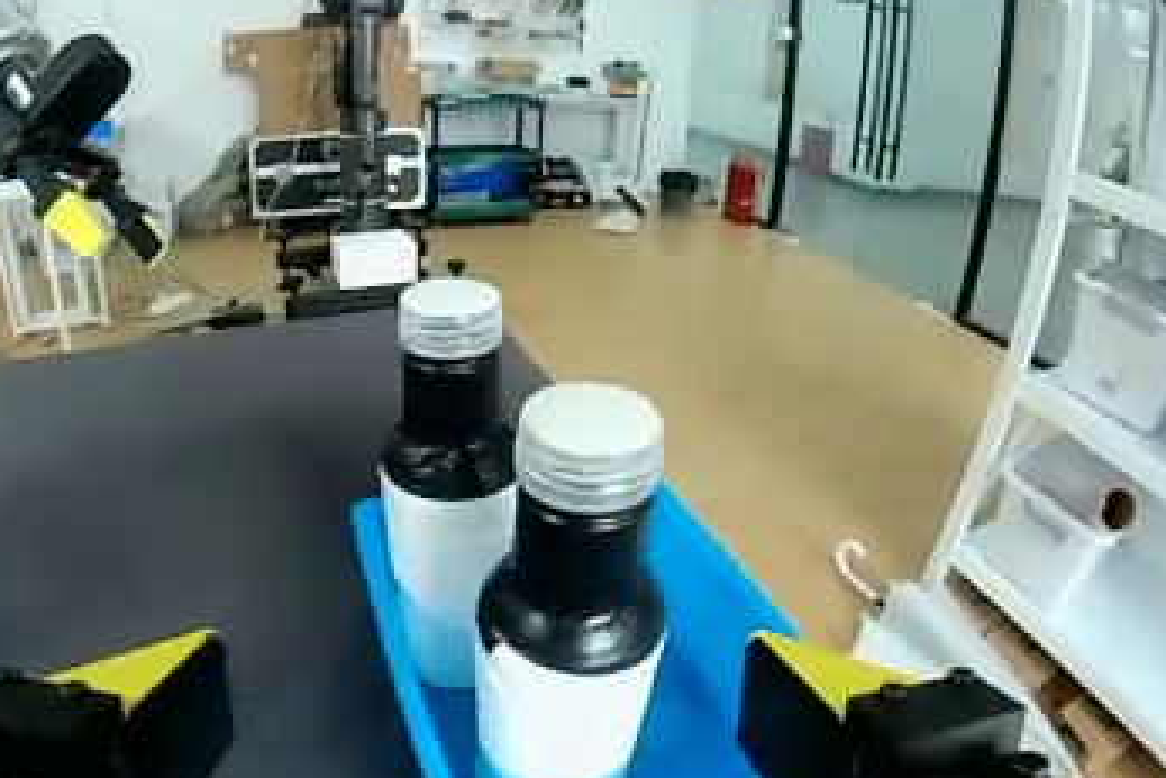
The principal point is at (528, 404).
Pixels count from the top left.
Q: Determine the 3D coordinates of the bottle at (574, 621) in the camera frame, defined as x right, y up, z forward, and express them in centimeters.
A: [1.7, -6.6, 20.3]
